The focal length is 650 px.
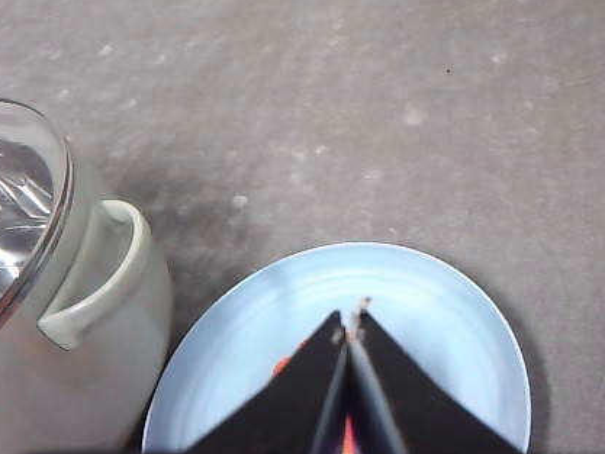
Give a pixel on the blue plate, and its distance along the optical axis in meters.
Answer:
[454, 335], 0.358 meters

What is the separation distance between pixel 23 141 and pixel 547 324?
0.311 m

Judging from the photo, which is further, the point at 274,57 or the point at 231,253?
the point at 274,57

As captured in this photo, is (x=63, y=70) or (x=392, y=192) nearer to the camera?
(x=392, y=192)

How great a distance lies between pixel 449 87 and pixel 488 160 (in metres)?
0.087

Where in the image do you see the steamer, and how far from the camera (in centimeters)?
(93, 319), 29.8 centimeters

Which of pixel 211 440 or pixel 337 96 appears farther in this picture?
pixel 337 96

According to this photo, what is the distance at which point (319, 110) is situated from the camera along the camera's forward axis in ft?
1.719

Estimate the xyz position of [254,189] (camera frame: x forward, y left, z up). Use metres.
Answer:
(0.489, 0.036, 0.028)

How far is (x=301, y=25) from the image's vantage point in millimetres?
614

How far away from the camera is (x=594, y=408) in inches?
12.44

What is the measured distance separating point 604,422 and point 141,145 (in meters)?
0.413

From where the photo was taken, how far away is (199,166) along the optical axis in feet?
1.721

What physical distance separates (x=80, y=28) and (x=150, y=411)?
0.519m

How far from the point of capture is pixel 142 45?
0.675 m

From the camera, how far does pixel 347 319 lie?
375 millimetres

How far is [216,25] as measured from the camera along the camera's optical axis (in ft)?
2.160

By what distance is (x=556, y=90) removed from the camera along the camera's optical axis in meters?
0.457

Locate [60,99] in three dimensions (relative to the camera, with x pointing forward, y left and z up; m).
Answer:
(0.655, 0.235, 0.125)
